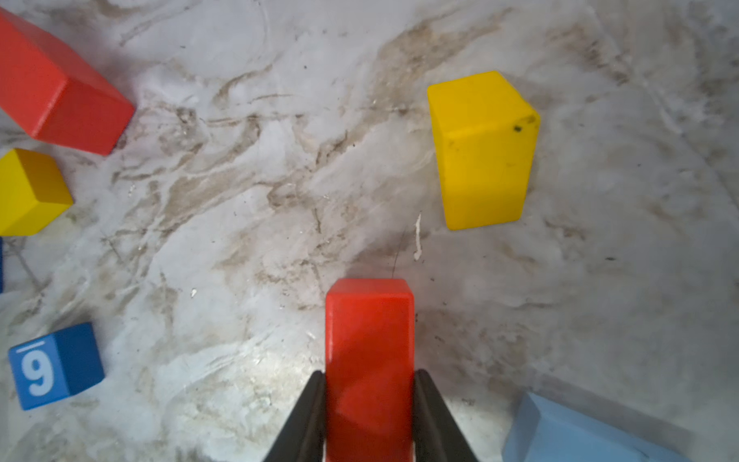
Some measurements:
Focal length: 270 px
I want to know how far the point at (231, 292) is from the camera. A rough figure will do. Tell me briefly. Maybe 13 cm.
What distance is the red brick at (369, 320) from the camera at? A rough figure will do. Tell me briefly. I'd say 9 cm.
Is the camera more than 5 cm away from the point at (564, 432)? yes
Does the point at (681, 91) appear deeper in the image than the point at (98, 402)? no
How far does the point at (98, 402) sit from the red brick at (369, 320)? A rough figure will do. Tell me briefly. I'd say 16 cm.
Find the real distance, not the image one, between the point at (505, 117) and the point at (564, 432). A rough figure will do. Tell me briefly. Close to 10 cm.
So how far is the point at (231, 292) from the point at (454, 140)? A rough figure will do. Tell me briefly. Approximately 12 cm.
